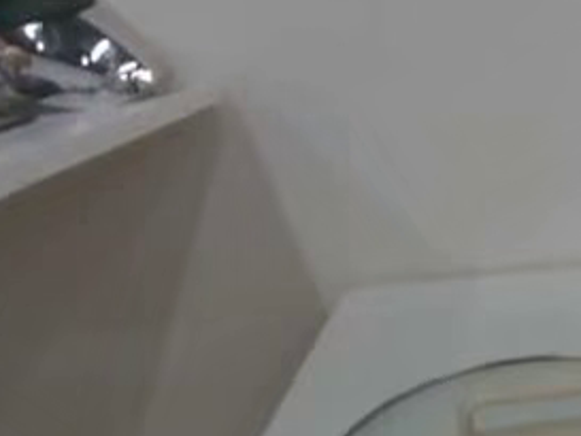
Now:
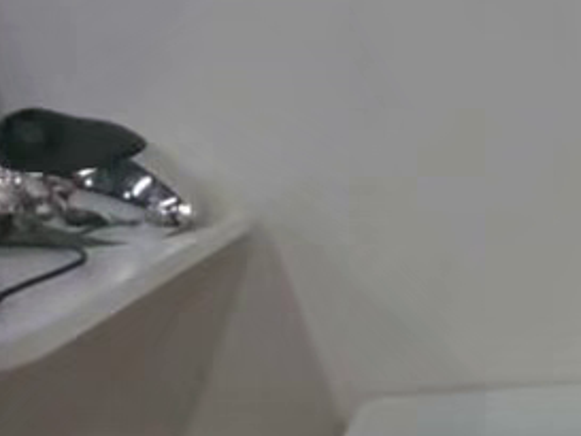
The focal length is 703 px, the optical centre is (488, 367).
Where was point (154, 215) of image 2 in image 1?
[113, 82]
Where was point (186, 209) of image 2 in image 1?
[146, 75]
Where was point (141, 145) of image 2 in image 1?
[90, 0]
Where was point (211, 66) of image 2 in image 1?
out of view
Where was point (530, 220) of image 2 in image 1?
[519, 85]
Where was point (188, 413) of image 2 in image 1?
[166, 307]
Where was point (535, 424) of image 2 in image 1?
[526, 304]
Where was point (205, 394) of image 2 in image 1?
[182, 286]
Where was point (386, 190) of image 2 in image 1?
[363, 54]
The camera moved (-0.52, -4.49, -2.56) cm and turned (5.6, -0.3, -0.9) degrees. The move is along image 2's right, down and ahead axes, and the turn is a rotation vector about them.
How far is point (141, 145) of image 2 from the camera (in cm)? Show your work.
In image 1: (90, 0)
Lens distortion: small
Corrected for the turn = (90, 0) rotated by (-5.6, 0.3, 0.9) degrees = (117, 79)
Parallax in y = 79 - 145 = -66 px
Pixels from centre = 79 - 367 = -288 px
Depth = (focal length × move down - pixels from centre × move ahead) / parallax = (703 × (-4.49) - (-288) × (-2.56)) / (-66) = (-3156.47 - 737.28) / (-66) = -3893.75 / (-66) = 59.0 cm
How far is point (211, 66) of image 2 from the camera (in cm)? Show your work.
In image 1: out of view, so can't triangulate
Estimated depth ≈ 60.5 cm
